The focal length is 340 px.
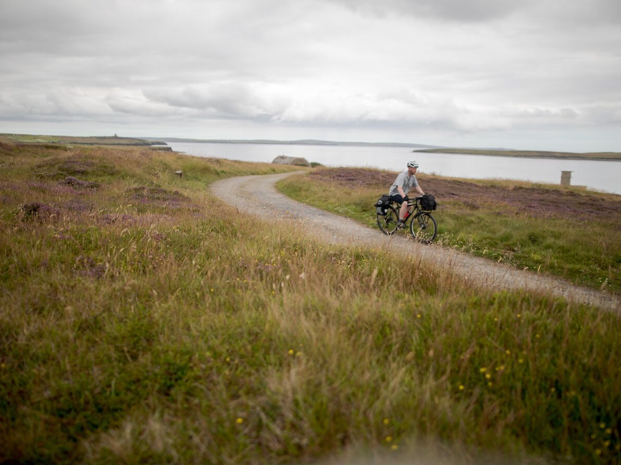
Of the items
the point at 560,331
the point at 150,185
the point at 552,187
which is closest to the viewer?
the point at 560,331

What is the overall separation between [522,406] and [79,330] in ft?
15.9

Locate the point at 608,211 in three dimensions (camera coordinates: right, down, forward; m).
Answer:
(18.18, -1.28, 20.78)

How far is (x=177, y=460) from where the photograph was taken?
2.67m

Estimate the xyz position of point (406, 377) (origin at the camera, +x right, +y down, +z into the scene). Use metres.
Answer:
(0.93, 1.41, 3.32)

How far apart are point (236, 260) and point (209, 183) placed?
22958mm

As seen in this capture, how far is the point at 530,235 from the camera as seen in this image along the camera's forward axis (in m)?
12.4

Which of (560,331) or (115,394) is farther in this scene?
(560,331)

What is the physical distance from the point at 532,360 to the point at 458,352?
2.35 feet

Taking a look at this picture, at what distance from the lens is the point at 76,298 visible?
4735 mm

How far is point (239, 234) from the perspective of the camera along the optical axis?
29.3 feet

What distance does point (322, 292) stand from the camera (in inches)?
200

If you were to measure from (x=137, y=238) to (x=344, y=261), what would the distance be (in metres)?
4.59

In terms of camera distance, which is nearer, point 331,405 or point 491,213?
point 331,405

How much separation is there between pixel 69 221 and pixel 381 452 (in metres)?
8.64

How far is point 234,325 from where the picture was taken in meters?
4.22

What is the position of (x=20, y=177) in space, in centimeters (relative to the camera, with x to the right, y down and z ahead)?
(-1375, -262, 1627)

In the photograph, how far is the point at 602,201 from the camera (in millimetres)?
26153

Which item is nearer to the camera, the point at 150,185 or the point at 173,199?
the point at 173,199

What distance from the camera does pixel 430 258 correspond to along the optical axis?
23.6 ft

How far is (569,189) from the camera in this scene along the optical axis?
38.0 metres

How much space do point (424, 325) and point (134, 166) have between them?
24595mm

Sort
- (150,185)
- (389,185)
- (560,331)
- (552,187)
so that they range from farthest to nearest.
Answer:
1. (552,187)
2. (389,185)
3. (150,185)
4. (560,331)
